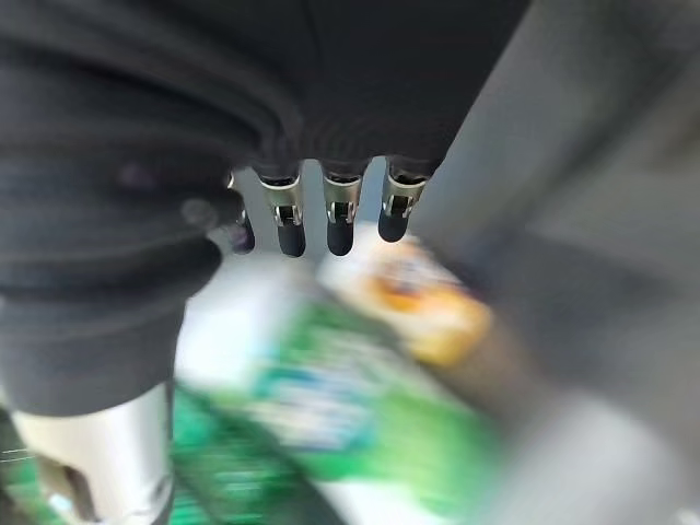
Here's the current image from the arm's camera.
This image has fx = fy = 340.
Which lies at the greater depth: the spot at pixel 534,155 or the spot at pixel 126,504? the spot at pixel 534,155
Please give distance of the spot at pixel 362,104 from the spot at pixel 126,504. 3.6 in
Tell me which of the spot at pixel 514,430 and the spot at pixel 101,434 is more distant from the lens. the spot at pixel 514,430
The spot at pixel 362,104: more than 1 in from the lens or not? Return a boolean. true
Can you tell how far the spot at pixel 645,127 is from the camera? 7.7 in
